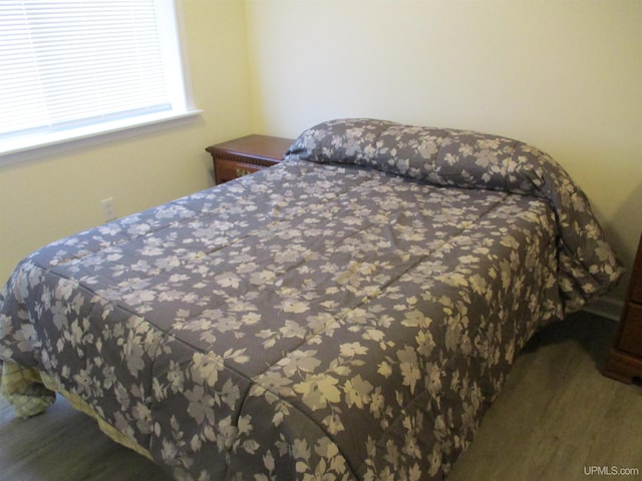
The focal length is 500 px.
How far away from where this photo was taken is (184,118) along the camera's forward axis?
118 inches

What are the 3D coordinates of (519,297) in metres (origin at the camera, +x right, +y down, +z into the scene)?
(0.70, 0.20, 1.77)

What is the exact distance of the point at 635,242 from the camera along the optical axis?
7.31ft

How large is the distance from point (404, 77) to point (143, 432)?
6.89 ft

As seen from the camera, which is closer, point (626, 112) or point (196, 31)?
point (626, 112)

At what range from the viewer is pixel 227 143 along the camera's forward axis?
3.15 metres

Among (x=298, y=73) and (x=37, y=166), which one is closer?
(x=37, y=166)

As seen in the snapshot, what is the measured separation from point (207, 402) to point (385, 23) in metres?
2.17

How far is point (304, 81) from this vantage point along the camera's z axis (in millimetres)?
3039

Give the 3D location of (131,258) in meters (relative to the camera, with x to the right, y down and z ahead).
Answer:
(-0.63, 0.06, 1.68)

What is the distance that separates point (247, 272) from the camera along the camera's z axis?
157 cm

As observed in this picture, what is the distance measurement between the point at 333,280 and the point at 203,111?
1975 millimetres

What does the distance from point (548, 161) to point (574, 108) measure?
14.2 inches

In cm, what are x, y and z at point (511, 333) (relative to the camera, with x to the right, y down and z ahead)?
(66, 32, 174)

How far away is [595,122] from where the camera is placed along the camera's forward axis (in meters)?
2.18

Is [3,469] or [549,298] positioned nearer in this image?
[3,469]

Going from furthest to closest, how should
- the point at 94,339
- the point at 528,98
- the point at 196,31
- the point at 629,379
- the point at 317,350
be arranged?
the point at 196,31
the point at 528,98
the point at 629,379
the point at 94,339
the point at 317,350

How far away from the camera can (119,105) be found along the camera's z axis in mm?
2787

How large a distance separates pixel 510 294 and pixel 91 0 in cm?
241

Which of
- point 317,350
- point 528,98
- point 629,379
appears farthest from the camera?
point 528,98

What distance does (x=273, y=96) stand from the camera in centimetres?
323

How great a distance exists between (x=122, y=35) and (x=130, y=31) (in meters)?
0.06

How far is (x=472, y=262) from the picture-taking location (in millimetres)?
1583
